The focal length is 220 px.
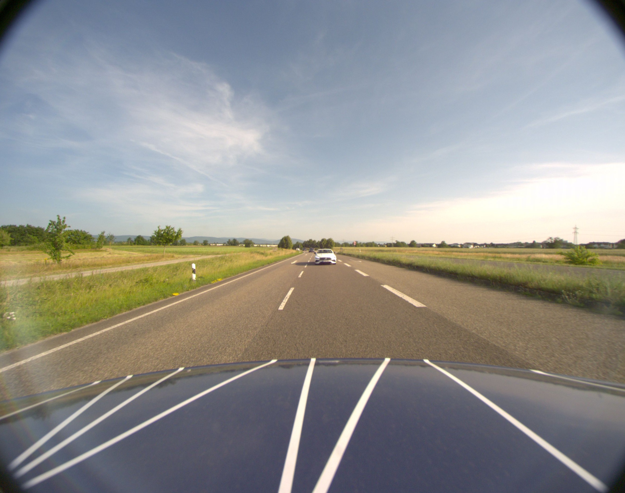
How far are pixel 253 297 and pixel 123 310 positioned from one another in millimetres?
3552

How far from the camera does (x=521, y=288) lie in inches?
267

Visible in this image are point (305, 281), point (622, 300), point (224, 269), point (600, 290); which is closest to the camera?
point (622, 300)

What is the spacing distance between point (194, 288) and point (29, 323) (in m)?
4.27

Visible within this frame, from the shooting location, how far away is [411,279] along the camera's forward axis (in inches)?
416

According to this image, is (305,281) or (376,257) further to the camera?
(376,257)

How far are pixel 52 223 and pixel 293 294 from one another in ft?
79.1

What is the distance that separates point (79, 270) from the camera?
17.3 metres

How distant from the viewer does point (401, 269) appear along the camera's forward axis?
1458 centimetres

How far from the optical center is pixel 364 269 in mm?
15569

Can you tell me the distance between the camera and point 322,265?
19274 mm

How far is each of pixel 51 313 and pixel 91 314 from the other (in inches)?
75.9

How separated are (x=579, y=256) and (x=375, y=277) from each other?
62.9ft

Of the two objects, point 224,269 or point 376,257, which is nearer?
point 224,269

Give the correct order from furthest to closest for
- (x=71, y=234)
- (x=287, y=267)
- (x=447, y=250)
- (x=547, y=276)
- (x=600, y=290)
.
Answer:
(x=447, y=250) → (x=71, y=234) → (x=287, y=267) → (x=547, y=276) → (x=600, y=290)

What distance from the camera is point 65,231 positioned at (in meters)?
19.3

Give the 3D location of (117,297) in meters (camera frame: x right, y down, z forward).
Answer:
(-7.09, 1.76, 7.94)

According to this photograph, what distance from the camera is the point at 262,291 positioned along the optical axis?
343 inches

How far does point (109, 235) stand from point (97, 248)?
1377 cm

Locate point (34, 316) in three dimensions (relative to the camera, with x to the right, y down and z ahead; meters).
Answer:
(-7.92, 1.91, 6.22)

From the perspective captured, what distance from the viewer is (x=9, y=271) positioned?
1471 cm

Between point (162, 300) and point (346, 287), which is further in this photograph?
point (346, 287)

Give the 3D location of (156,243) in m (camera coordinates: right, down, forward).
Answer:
(-22.70, -0.84, 31.58)
